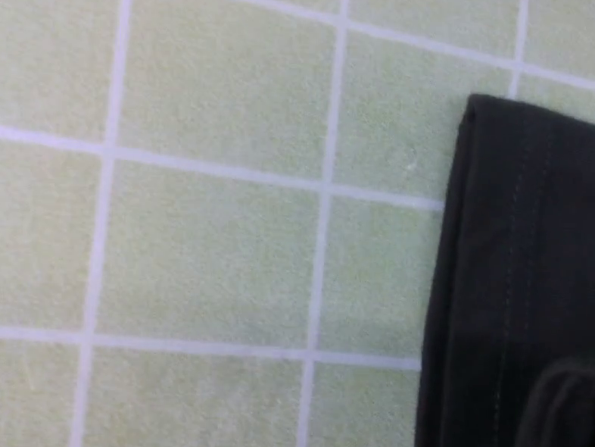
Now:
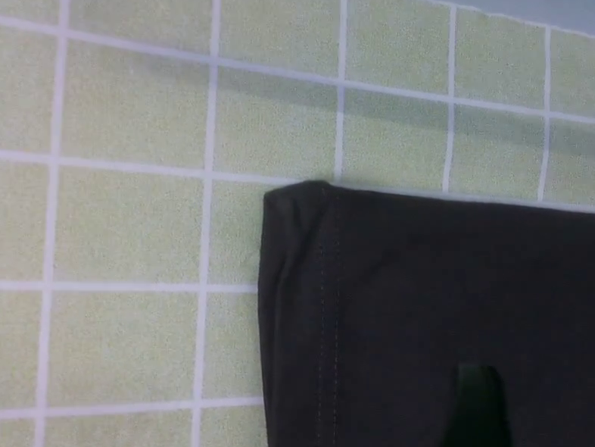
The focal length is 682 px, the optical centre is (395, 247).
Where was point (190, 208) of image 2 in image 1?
[319, 68]
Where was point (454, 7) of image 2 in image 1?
out of view
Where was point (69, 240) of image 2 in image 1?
[147, 90]
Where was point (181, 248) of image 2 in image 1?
[302, 124]
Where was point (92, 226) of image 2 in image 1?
[181, 74]
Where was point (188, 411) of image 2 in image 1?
[297, 365]
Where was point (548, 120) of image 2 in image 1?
out of view
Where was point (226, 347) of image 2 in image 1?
[355, 276]
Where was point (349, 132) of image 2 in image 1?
out of view
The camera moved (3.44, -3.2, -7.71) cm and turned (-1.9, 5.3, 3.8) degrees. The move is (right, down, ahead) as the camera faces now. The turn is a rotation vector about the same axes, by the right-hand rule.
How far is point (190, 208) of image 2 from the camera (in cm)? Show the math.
Same point in image 1: (319, 68)
Lens distortion: small
Without the rotation = (319, 68) rotated by (1.9, -5.3, -3.8) degrees = (240, 48)
Shift in y = 48 − 208 = -160 px
Pixels from centre = 48 − 247 = -199 px
Depth = (focal length × move down − pixels from centre × move ahead) / shift = (682 × (-3.2) − (-199) × (-7.71)) / (-160) = (-2182.4 − 1534.29) / (-160) = -3716.69 / (-160) = 23.2 cm
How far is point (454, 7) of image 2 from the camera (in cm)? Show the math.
Same point in image 1: out of view, so can't triangulate
Depth ≈ 27.9 cm
